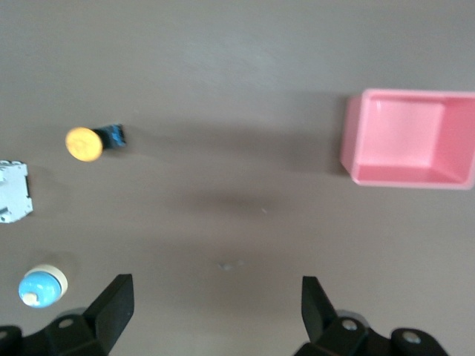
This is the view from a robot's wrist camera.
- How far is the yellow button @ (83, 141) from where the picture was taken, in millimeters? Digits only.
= 325
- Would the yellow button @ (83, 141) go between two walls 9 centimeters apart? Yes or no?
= yes
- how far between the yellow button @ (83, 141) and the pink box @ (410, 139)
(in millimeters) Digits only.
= 424
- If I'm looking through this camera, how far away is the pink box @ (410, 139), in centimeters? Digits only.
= 40.0
